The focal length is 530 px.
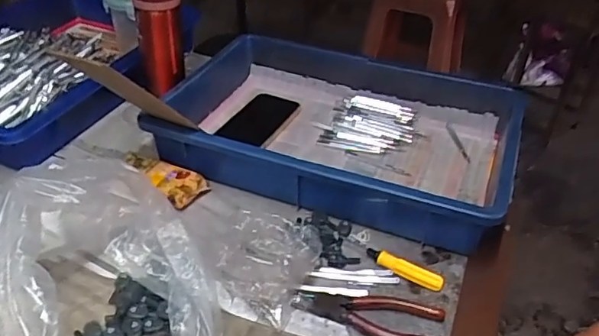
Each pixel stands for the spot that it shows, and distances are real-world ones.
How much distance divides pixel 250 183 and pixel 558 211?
1.072 metres

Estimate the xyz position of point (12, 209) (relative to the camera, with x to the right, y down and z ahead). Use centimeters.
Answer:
(-24.3, 3.5, 44.7)

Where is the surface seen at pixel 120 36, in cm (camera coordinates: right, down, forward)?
(-30.2, -22.2, 89.1)

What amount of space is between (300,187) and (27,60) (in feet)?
1.437

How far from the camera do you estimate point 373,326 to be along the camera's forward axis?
479 mm

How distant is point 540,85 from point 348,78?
1263mm

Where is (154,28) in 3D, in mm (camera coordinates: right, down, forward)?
(-188, -181, 686)

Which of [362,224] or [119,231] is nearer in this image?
[119,231]

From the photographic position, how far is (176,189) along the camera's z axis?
0.602 metres

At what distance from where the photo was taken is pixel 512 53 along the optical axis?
1.715 m

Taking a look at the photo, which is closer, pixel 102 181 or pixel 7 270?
pixel 7 270

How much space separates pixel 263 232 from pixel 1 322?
23.9 cm

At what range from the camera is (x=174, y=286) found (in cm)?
49.5

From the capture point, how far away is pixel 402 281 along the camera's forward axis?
1.733 feet

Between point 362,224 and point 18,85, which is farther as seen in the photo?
point 18,85

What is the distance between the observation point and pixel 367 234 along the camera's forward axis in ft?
1.883

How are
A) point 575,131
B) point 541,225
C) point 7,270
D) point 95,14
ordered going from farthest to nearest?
1. point 575,131
2. point 541,225
3. point 95,14
4. point 7,270

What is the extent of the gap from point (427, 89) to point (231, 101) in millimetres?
274

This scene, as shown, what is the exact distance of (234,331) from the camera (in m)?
0.480

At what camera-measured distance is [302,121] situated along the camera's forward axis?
74.0cm

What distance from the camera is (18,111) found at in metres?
0.656

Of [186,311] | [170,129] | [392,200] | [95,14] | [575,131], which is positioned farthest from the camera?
[575,131]

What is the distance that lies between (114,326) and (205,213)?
17.4 centimetres
